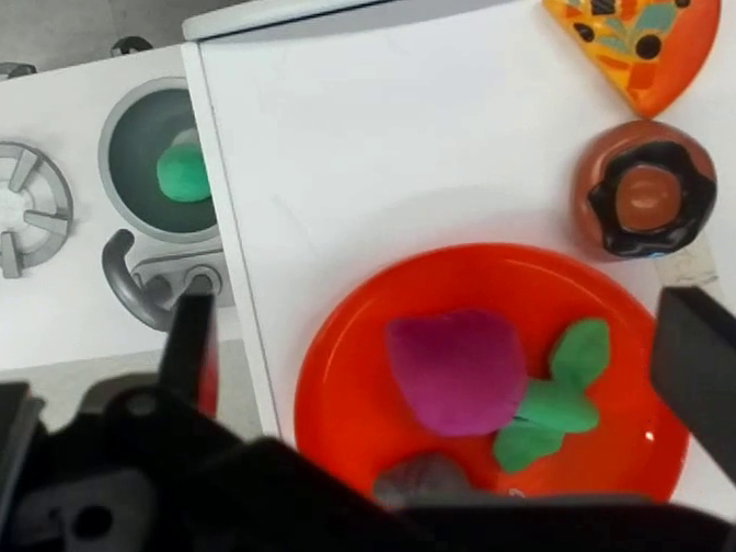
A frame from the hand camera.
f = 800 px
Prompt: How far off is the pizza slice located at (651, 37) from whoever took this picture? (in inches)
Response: 13.5 in

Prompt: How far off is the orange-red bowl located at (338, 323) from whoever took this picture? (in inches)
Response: 15.3 in

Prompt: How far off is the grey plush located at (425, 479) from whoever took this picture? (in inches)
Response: 15.3 in

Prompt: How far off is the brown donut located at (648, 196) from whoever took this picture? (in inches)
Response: 14.0 in

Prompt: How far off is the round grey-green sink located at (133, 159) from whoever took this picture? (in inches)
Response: 30.2 in

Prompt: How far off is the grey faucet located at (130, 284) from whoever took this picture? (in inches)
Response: 25.4 in

